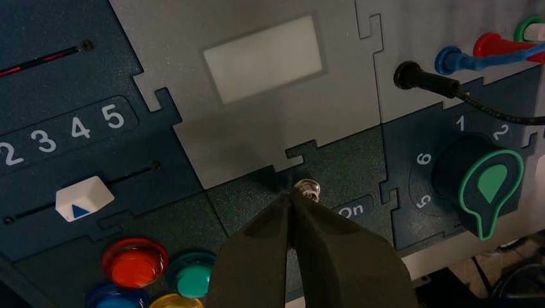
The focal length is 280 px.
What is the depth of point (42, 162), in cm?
11.8
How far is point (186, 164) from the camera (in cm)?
13.3
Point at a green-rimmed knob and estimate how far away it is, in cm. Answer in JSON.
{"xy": [488, 186], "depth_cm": 15.5}
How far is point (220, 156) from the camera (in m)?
0.135
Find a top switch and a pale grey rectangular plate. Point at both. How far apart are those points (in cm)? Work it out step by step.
Top switch: at (308, 187), depth: about 15.1 cm
Pale grey rectangular plate: at (263, 58), depth: about 12.1 cm
Gap in the image plane: about 6.4 cm
Depth gap = 15.1 - 12.1 = 3.0 cm
Distance = sqrt(gap in the image plane^2 + depth gap^2) = sqrt(6.4^2 + 3.0^2) = 7.1 cm
